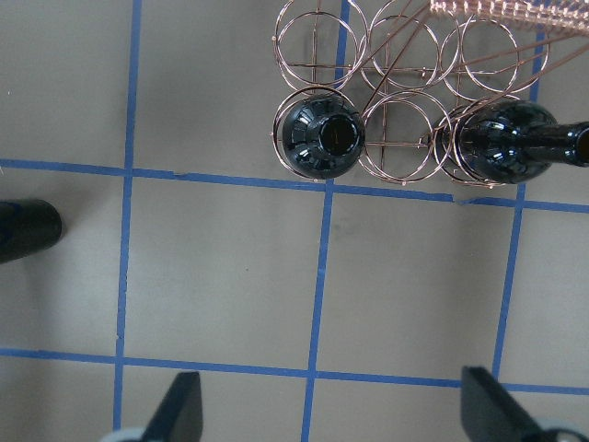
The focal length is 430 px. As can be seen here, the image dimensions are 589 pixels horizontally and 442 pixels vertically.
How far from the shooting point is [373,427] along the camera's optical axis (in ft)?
1.819

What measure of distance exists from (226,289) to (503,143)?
0.351m

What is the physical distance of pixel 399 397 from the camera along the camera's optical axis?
55.1 centimetres

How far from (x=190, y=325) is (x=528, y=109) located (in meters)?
0.438

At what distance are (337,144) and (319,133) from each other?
1.3 centimetres

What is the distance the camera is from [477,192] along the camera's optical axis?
1.718ft

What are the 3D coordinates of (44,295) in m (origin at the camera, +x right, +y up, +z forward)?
(-0.318, -0.096, 0.528)

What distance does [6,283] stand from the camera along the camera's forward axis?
0.526 m

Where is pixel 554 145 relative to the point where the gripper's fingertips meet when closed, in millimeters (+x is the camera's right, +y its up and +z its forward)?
(163, 109, 130)

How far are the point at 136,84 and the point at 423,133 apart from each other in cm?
34.7

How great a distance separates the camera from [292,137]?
1.143ft

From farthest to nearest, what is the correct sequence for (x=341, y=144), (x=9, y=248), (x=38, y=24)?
(x=38, y=24) → (x=9, y=248) → (x=341, y=144)

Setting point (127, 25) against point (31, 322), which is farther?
point (31, 322)

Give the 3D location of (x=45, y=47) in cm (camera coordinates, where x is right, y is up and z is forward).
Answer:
(-29.8, 20.0, 49.5)

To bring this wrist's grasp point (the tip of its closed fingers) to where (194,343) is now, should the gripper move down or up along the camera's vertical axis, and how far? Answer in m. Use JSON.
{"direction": "down", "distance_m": 0.098}

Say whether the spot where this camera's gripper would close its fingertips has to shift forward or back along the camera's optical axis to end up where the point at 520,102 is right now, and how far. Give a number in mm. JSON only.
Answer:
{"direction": "forward", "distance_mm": 199}

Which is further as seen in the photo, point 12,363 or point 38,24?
point 12,363

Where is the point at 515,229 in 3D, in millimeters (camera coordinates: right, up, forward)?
(269, -14, 530)

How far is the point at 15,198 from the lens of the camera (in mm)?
515

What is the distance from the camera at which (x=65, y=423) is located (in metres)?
0.546

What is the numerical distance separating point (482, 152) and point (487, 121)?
2.7cm

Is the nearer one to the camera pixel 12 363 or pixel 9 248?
pixel 9 248

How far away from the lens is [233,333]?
0.537m

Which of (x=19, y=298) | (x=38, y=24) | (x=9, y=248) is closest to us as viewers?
(x=9, y=248)

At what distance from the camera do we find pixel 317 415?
55.1 centimetres

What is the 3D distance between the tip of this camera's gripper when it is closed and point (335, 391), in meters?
0.423

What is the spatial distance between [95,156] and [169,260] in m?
0.153
